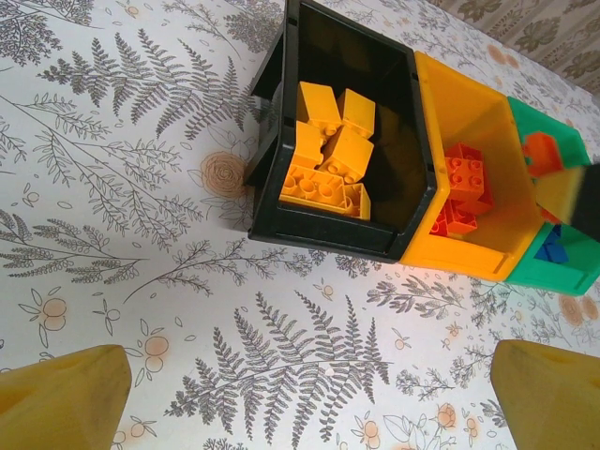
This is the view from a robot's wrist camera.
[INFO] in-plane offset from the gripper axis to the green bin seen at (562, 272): right by 252 mm and down by 124 mm
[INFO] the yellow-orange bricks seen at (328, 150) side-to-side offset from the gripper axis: right by 18 mm
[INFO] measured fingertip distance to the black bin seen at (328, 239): 164 mm
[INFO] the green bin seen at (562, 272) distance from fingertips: 363 mm
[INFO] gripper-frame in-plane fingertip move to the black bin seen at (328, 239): right by 15 mm and down by 48 mm
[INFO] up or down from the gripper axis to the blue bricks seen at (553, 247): down
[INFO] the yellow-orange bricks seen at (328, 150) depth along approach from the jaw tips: 225 mm
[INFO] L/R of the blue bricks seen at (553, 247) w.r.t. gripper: right
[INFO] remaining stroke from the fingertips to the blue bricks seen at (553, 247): 261 mm
